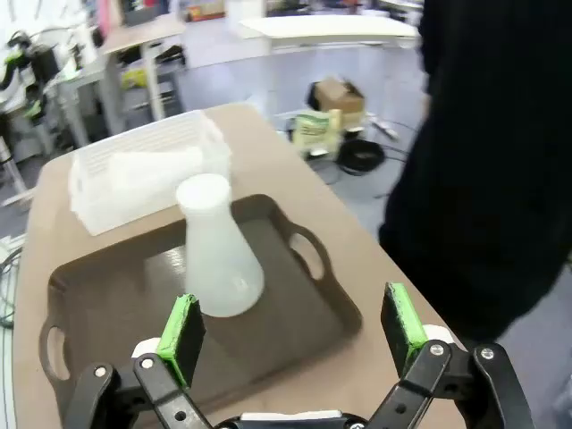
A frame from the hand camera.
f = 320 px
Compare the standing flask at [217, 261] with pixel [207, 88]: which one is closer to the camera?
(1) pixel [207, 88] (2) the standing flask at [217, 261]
2
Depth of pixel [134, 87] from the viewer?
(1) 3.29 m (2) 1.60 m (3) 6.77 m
1
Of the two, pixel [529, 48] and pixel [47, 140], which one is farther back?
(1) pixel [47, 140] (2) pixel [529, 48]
1
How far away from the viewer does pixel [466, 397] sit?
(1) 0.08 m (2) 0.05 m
1
